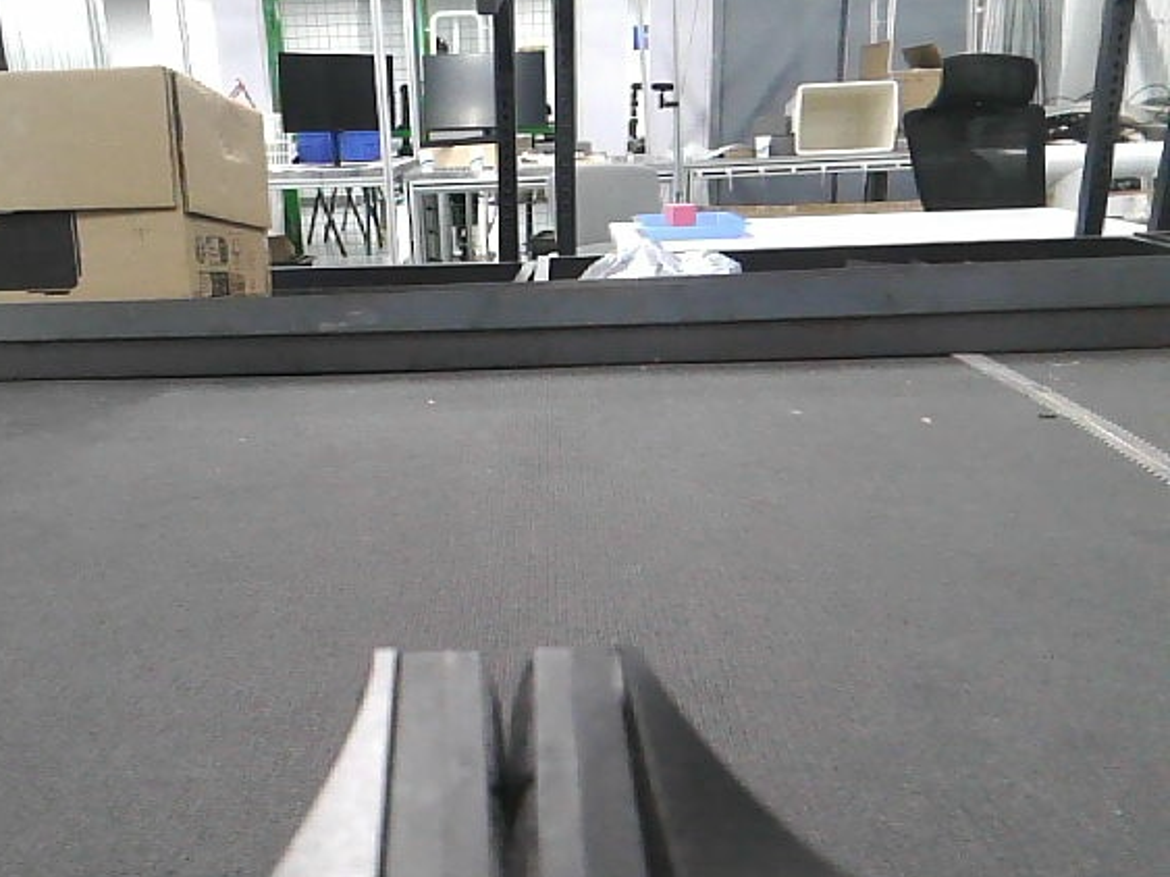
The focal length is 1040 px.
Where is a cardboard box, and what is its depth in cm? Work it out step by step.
Position in the image: (9, 188)
Endpoints: (50, 73), (56, 297)
Size in the image = √((56 − 50)² + (297 − 73)²) = 224 px
True size ≈ 20.5 cm
Depth = focal length × true size ÷ size in the image = 1040 × 20.5 ÷ 224 = 95.2 cm
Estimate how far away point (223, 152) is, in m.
1.062
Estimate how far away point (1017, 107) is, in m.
2.658
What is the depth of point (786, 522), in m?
0.601
